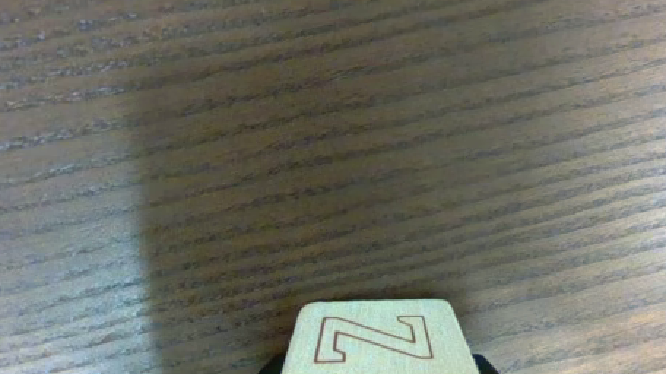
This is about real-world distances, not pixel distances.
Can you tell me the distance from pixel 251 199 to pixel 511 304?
0.058m

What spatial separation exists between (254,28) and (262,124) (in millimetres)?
16

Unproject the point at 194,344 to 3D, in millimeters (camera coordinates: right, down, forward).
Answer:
(-26, 30, 93)

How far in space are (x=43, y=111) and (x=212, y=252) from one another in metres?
0.036

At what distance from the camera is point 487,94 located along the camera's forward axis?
0.088 metres

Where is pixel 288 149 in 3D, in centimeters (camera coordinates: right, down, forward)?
(-0.8, -0.7, 8.7)

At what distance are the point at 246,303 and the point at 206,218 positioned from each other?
18 millimetres

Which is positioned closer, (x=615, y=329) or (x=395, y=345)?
(x=395, y=345)

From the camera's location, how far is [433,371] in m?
0.066

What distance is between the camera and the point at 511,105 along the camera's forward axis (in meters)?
0.089

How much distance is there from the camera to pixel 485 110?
0.088 metres

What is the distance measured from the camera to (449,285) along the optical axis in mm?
94

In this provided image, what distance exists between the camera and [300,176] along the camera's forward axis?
8.8cm

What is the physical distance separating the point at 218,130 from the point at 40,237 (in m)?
0.036

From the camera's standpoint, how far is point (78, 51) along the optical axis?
0.269 ft

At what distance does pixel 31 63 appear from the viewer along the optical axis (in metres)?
0.082

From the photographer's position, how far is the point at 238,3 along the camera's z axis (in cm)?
8.2

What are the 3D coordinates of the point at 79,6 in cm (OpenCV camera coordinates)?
(-4.0, -2.9, 8.1)

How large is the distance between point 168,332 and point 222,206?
2.7cm
